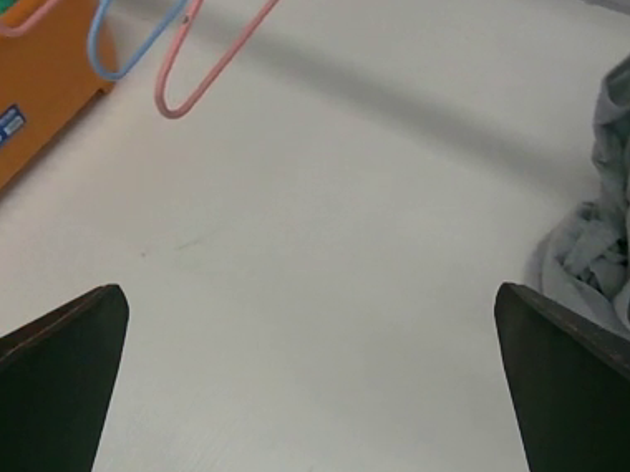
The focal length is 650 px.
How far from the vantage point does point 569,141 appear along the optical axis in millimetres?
622

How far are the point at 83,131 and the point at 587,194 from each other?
50.5cm

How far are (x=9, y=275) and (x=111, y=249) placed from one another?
0.318 ft

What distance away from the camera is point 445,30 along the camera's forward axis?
2.330 ft

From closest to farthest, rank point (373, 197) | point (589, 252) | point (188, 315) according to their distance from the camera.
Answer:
point (589, 252)
point (188, 315)
point (373, 197)

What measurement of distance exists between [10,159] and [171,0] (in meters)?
0.290

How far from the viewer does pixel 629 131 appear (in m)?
0.477

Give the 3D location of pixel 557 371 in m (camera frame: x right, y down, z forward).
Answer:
(0.043, 0.024, 0.115)

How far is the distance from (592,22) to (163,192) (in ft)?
1.627

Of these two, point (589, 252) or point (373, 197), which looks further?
point (373, 197)

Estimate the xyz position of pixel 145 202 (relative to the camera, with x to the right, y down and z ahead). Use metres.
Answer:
(-0.164, -0.032, 0.623)

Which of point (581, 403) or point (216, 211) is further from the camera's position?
point (216, 211)

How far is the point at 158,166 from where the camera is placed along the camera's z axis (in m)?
0.644

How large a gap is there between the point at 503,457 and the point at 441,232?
19.8 cm

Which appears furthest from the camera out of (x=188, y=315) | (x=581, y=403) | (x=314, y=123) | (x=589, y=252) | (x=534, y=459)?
(x=314, y=123)

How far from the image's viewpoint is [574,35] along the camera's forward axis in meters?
0.693

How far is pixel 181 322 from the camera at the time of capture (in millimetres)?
556

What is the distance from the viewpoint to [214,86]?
2.278ft

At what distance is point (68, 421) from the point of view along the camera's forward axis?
0.118 m

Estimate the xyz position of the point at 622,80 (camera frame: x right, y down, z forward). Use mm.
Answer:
(220, -112, 460)

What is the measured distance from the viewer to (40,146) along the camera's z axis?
0.638 metres

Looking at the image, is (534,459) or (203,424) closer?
(534,459)

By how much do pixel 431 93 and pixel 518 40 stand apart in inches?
4.80
